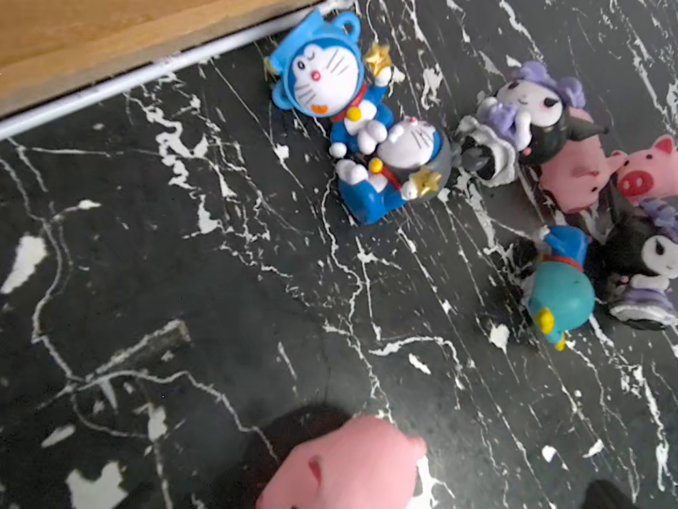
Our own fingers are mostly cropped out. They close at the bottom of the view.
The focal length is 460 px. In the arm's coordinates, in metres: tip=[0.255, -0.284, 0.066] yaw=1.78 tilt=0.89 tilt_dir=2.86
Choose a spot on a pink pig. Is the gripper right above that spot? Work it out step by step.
Pink pig: at (339, 491)
Spot straight below the gripper: (318, 482)
Error right in the picture ≈ 0.005 m
Error up in the picture ≈ -0.003 m
Picture right, in the arm's axes = (cos(yaw), sin(yaw)) = (cos(1.78), sin(1.78)) = (-0.208, 0.978)
Picture up, in the arm's axes = (-sin(yaw), cos(yaw)) = (-0.978, -0.208)
Move = error right · picture right + error up · picture up = 0.005 · (-0.208, 0.978) + (-0.003) · (-0.978, -0.208) = (0.002, 0.006) m
New position = tip + move = (0.255, -0.284) + (0.002, 0.006) = (0.257, -0.278) m
Length of the move = √(0.002² + 0.006²) = 0.006 m
Lined up (within 0.02 m)? 0.006 < 0.02, so yes
